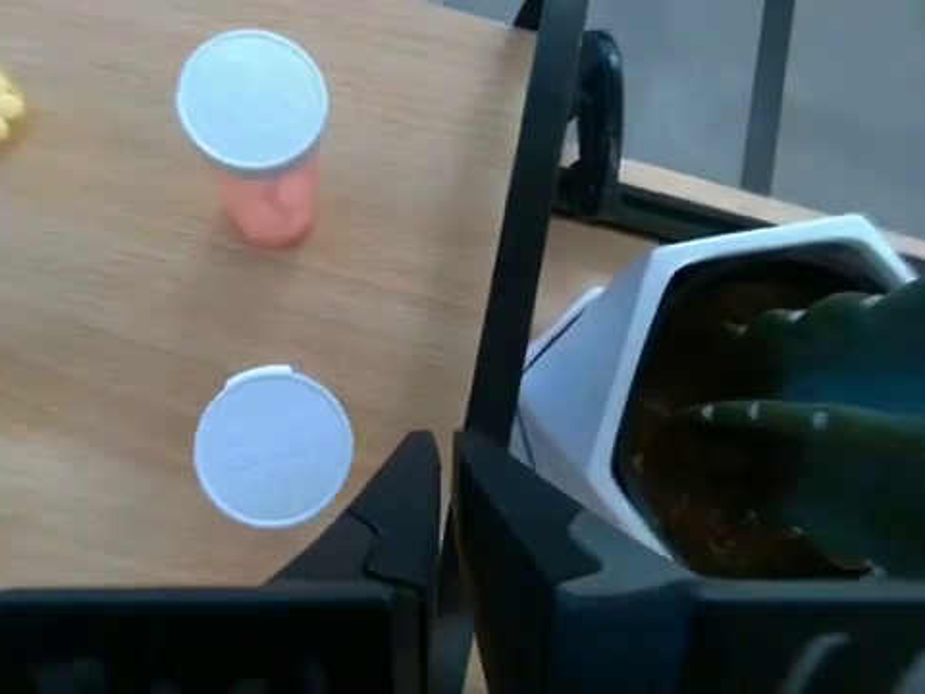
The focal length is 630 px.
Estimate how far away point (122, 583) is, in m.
0.16
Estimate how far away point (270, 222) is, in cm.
15.4
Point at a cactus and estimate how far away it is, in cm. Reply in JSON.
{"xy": [879, 403], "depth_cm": 15.7}
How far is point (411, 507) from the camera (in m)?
0.07
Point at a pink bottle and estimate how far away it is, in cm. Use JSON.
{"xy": [251, 85], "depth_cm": 11.0}
